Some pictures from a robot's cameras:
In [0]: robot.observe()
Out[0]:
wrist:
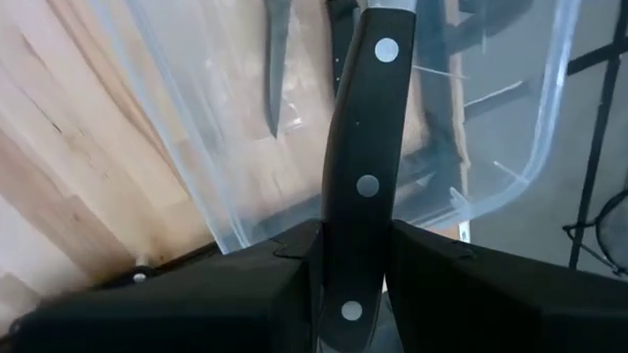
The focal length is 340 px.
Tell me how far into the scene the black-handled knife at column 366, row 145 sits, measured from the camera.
That's 9.7 cm.
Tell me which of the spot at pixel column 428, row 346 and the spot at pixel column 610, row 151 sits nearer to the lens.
The spot at pixel column 428, row 346 is closer to the camera.
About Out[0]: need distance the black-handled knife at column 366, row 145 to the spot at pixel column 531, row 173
Around 16.7 cm.
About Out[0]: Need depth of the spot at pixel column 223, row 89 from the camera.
Somewhere near 27.1 cm.
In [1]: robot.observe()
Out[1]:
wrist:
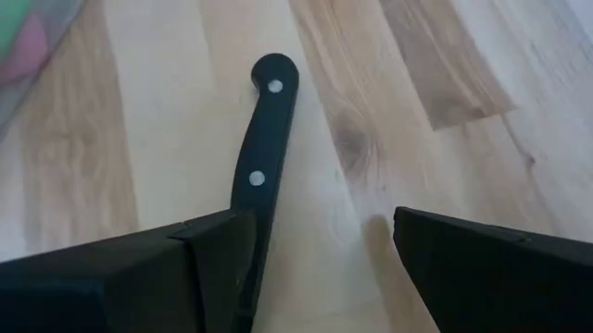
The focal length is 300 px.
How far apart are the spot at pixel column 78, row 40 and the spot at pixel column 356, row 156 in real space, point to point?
Estimated: 14.6 cm.
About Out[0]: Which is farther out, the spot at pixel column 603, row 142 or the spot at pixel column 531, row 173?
That's the spot at pixel column 603, row 142.
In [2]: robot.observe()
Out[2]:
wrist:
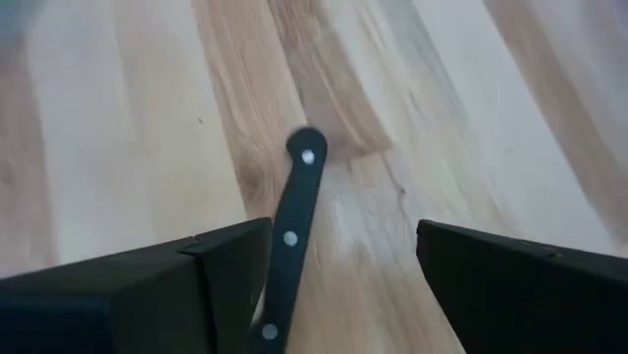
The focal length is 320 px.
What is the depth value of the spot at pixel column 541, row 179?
17.1 cm, roughly.
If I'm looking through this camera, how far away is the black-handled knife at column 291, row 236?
The black-handled knife at column 291, row 236 sits about 15.0 cm away.
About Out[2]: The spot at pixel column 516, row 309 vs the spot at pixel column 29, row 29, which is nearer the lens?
Pretty sure it's the spot at pixel column 516, row 309.
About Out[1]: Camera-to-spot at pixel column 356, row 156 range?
Depth: 13.1 cm.
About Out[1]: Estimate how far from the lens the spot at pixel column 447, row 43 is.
I'd say 14.3 cm.
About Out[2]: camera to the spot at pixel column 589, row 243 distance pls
Around 16.3 cm.
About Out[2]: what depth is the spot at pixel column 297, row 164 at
About 15.9 cm from the camera.
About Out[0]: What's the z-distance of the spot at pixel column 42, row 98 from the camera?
Estimated at 23.9 cm.
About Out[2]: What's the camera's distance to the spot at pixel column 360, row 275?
Around 15.2 cm.
